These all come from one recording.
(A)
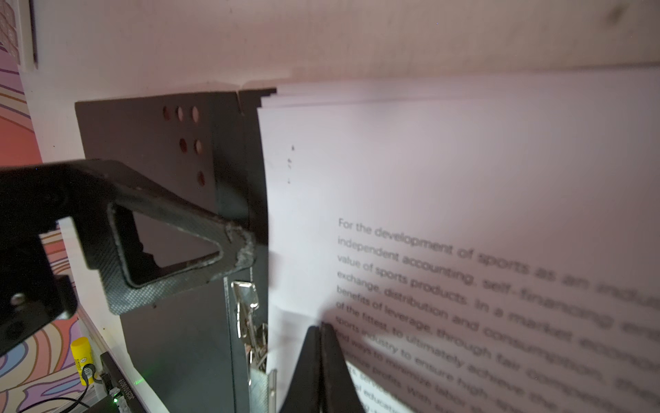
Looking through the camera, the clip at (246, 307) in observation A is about thirteen centimetres away.
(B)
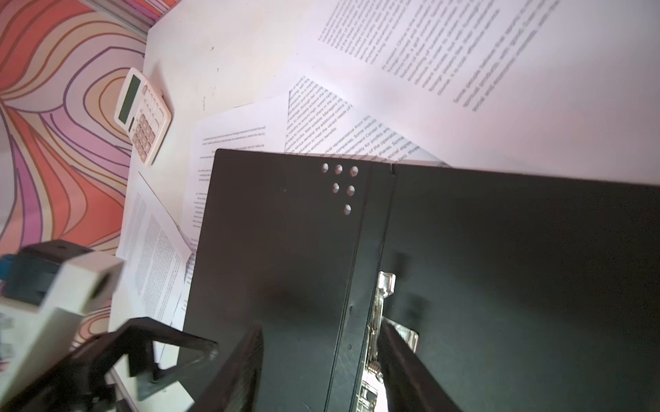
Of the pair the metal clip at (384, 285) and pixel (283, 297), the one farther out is pixel (283, 297).
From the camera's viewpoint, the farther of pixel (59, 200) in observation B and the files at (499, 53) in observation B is pixel (59, 200) in observation B.
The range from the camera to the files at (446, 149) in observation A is six centimetres.
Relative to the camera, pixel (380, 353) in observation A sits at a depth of nine centimetres.
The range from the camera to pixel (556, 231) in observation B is twelve centimetres.
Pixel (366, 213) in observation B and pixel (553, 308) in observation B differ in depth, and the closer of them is pixel (553, 308) in observation B.
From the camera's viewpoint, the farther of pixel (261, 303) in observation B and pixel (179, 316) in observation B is pixel (179, 316) in observation B.
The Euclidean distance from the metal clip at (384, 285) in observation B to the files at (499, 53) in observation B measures sixteen centimetres.
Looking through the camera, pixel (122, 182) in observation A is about ten centimetres away.
